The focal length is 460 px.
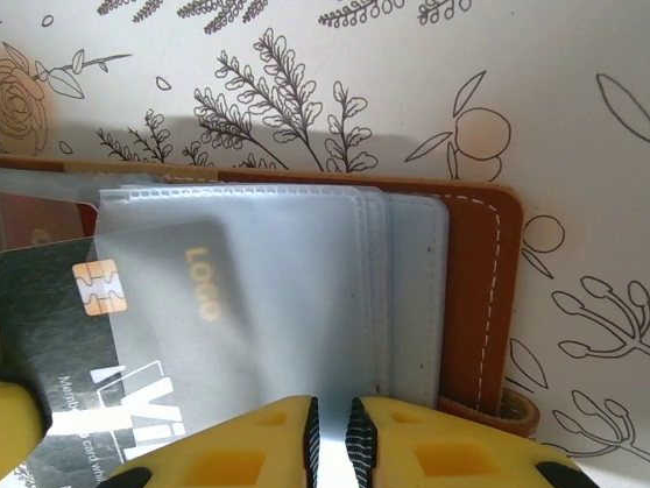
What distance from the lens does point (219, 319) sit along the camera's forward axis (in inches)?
3.66

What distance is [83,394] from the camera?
9.7 cm

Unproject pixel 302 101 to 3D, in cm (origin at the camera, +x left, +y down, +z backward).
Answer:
(0.4, -2.8, -8.9)

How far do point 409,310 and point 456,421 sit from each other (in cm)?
2.0

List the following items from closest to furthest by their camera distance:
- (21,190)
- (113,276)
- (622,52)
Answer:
(622,52) → (113,276) → (21,190)

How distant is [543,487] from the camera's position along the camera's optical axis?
0.184 feet

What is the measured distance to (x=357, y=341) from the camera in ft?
0.280

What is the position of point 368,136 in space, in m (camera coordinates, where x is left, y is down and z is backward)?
(-0.008, -0.020, -0.085)

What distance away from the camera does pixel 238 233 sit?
8.6 centimetres

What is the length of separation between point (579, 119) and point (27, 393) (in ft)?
0.386

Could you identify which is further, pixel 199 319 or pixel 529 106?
pixel 199 319

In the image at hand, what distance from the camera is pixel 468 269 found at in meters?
0.078

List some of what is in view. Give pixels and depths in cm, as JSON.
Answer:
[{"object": "brown leather wallet", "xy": [473, 278], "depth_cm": 7.9}, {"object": "black credit card", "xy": [71, 336], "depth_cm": 9.3}]

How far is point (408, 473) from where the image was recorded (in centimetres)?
6.0

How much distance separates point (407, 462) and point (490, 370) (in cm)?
2.8

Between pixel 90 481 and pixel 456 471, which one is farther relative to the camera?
pixel 90 481

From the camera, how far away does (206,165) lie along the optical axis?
10.2 cm

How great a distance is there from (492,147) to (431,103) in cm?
1.3
